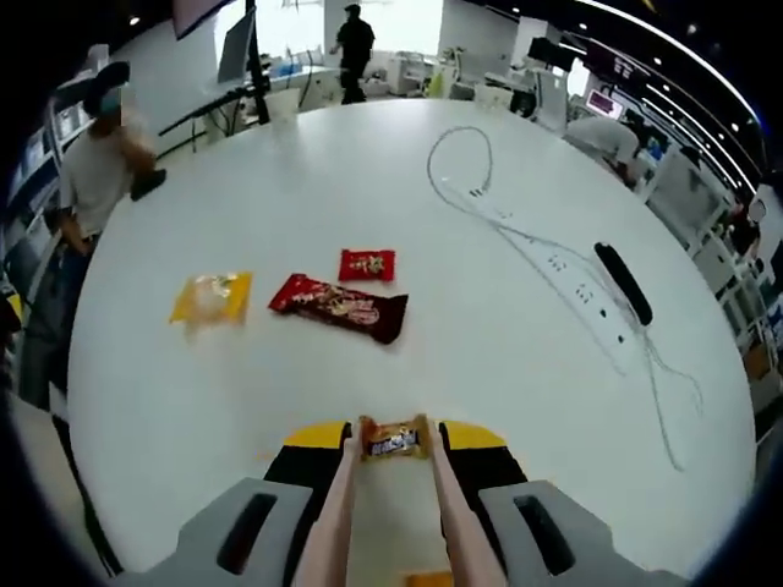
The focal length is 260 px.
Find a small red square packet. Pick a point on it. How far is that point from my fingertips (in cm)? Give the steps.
Where the fingertips would meet: at (417, 409), depth ≈ 12.8 cm
Small red square packet: at (360, 265), depth ≈ 19.5 cm
Ahead = object depth - fingertip depth = 19.5 - 12.8 = 6.7 cm
Right of the fingertips ≈ -3.8 cm
Down from the fingertips ≈ -8.4 cm
Distance = √(ahead² + right² + down²) = √(6.7² + (-3.8)² + (-8.4)²) = 11.4 cm
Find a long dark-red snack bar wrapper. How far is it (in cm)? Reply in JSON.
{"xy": [371, 314], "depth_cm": 16.9}
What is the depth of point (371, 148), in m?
0.339
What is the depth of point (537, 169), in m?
0.363
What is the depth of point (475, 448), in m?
0.079
